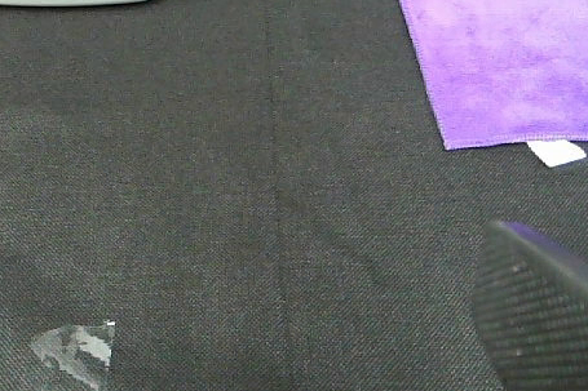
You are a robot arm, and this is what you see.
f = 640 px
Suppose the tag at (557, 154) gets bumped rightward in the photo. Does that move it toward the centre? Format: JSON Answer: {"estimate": "no"}
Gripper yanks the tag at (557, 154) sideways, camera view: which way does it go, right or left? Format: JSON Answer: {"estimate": "left"}
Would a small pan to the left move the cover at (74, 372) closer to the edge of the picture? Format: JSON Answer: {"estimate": "no"}
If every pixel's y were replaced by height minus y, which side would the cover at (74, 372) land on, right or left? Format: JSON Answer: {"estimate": "left"}
